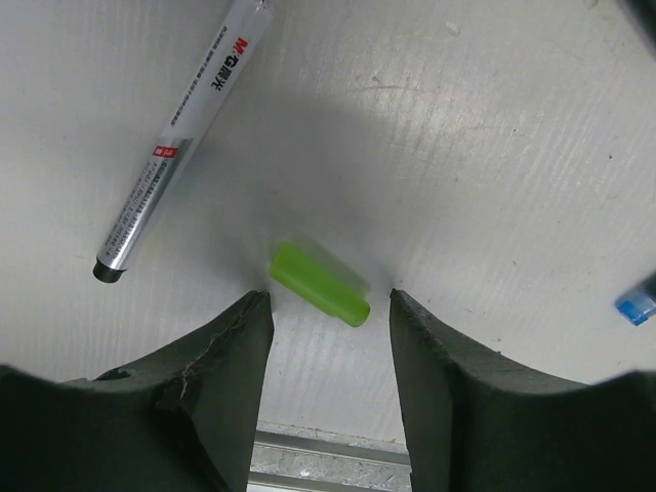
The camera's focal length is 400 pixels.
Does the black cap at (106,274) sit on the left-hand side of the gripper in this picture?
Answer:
yes
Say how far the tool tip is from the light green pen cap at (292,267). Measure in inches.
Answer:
0.8
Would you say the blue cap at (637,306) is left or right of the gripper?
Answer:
right
